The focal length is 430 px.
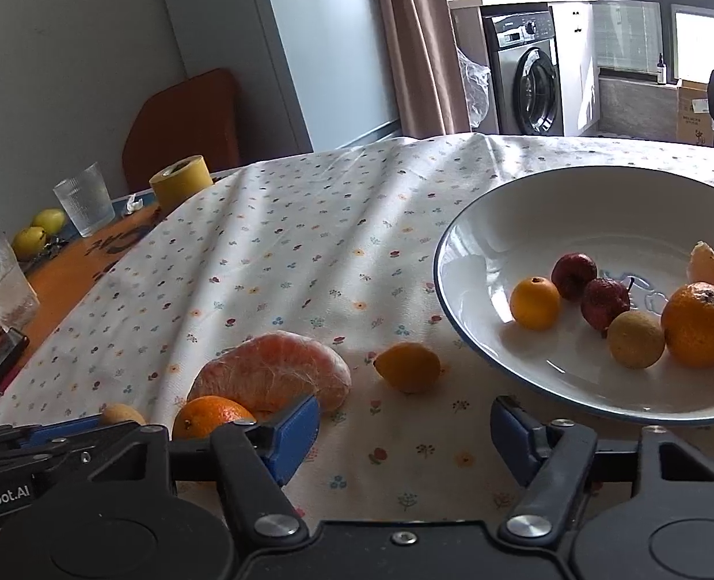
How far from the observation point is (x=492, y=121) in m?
1.466

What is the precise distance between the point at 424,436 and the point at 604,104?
2786mm

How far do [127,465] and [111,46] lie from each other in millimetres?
1397

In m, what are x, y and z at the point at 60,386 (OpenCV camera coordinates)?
(-0.238, 0.073, 0.275)

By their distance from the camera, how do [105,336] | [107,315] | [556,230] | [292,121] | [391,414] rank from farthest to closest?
[292,121] > [107,315] > [105,336] > [556,230] > [391,414]

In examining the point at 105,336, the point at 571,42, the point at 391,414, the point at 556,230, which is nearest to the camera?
the point at 391,414

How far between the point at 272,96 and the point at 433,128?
0.480 meters

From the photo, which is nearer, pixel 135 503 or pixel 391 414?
pixel 135 503

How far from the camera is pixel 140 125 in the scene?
1126mm

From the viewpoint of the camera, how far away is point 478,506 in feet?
0.463

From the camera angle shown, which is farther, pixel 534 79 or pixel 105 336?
pixel 534 79

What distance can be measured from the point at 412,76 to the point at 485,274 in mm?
1067

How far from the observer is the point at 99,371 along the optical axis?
0.274 metres

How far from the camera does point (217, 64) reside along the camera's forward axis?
3.435 ft

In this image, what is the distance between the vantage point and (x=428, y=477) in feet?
0.517

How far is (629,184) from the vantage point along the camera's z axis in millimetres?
235

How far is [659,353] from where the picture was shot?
14.7 cm

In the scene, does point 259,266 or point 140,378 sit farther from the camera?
point 259,266

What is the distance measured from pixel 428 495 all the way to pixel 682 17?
2.821 m

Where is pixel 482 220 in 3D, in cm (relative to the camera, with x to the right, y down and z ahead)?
(7.2, -4.1, 24.0)

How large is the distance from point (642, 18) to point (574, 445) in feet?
9.429

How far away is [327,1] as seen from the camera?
88.9 cm

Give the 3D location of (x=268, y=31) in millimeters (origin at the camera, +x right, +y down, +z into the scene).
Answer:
(-220, -595, 850)
